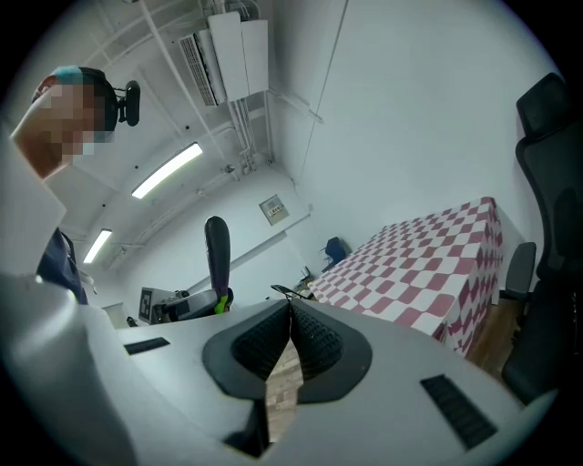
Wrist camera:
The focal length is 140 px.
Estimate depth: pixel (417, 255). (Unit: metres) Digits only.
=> 0.53
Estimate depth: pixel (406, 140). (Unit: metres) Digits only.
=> 0.64
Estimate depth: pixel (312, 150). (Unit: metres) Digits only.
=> 1.67
